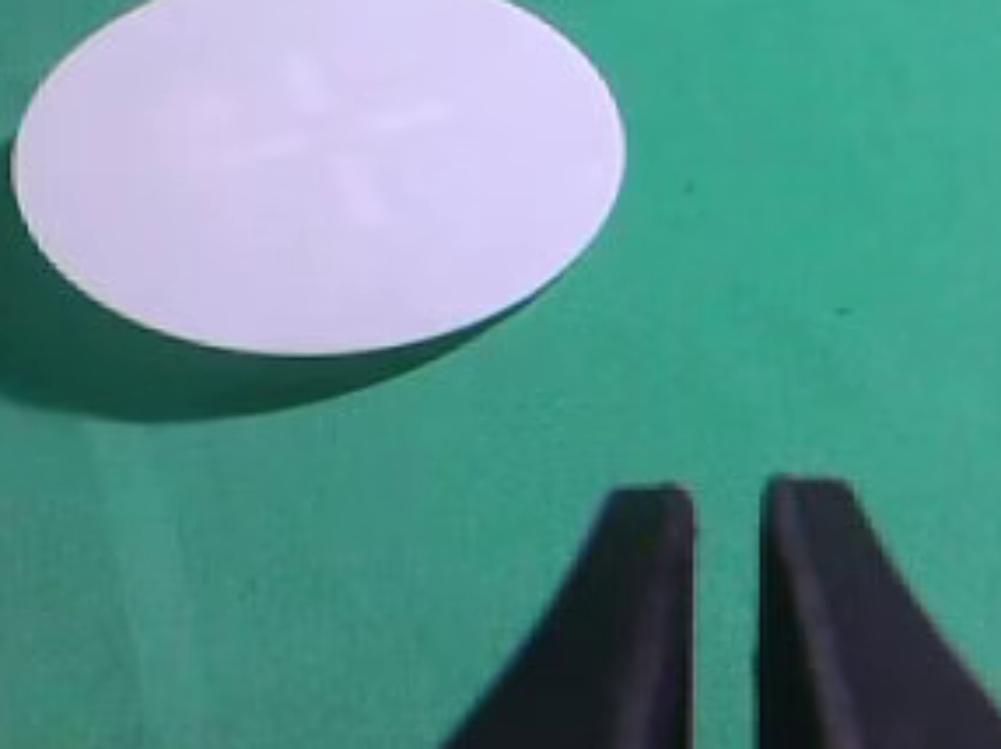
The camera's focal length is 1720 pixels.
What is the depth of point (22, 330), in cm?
31.6
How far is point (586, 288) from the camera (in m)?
0.320
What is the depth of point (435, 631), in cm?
26.4
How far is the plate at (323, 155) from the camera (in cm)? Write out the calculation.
Actual size ≈ 11.8 cm
Opposite edges: (12, 161), (624, 161)
Apparent size = 624 - 12 = 612 px
Distance from the camera = focal length · actual size / apparent size = 1720 · 11.8 / 612 = 33.2 cm
